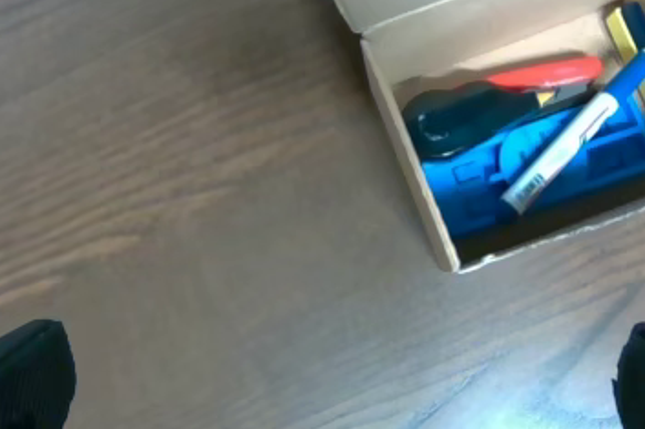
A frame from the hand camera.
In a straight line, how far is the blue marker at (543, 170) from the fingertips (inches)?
Around 11.4 in to the blue marker at (543, 170).

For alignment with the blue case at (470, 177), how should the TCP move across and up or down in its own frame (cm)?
Move 8.5 cm to the right and 11.5 cm down.

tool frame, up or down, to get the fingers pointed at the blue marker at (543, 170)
The gripper should go down.

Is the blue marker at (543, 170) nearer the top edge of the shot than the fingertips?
Yes.

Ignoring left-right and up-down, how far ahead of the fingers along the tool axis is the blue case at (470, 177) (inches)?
10.4 in from the fingertips.

